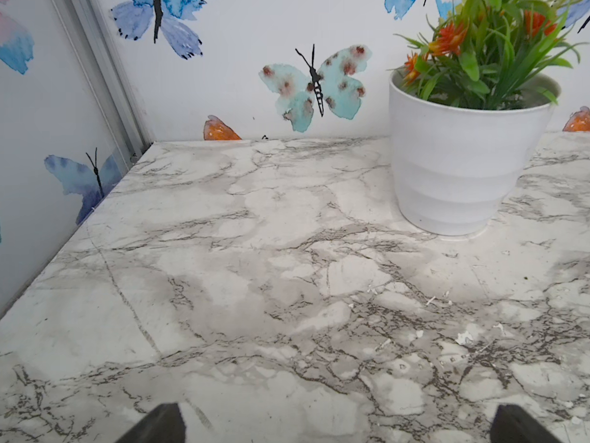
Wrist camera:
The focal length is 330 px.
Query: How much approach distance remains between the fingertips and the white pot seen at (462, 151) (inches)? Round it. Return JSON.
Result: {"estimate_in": 7}
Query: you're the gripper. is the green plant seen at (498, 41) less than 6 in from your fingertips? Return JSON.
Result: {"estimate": false}
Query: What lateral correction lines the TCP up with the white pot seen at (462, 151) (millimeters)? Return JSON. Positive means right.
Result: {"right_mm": 92}
